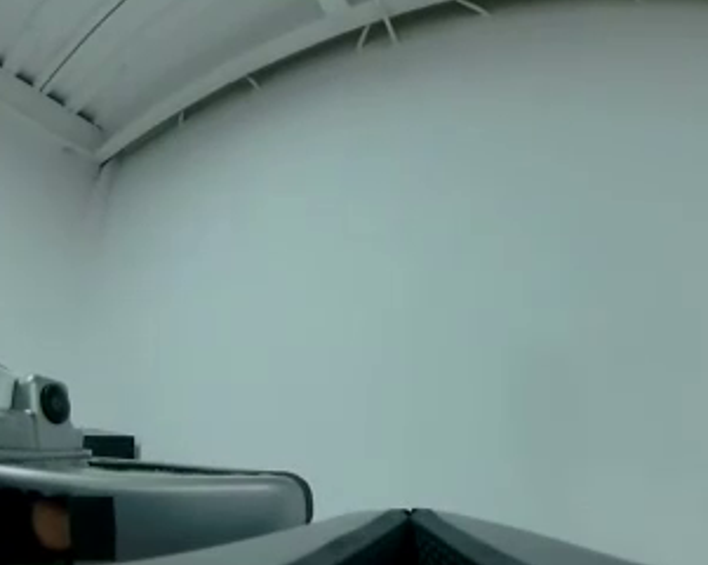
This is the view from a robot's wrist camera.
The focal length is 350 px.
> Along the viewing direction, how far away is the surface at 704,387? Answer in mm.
571 millimeters
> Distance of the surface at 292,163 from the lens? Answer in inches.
56.2 inches
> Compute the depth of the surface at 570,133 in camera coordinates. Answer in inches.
37.2 inches
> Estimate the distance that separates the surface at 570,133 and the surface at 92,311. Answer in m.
2.420 meters
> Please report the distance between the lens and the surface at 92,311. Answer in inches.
73.4 inches
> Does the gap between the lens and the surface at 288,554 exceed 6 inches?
no
